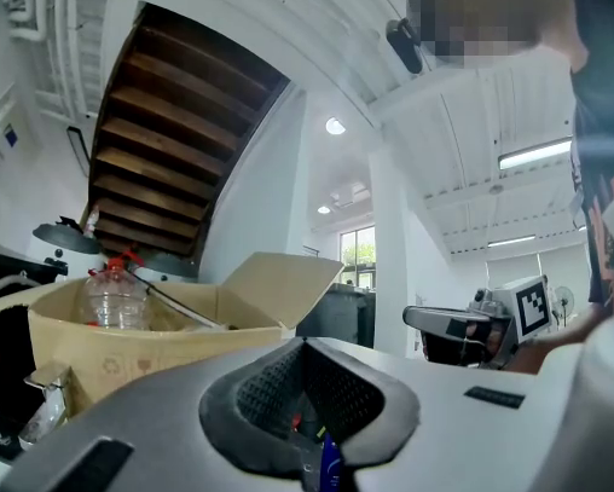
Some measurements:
Looking through the camera, the spot at pixel x=430, y=212 is about 288 centimeters away.
Looking at the spot at pixel x=209, y=236 and the spot at pixel x=261, y=106, what sits nearer the lens is the spot at pixel x=261, y=106.
The estimated depth of the spot at pixel x=435, y=266 from the camera is 487 centimeters.
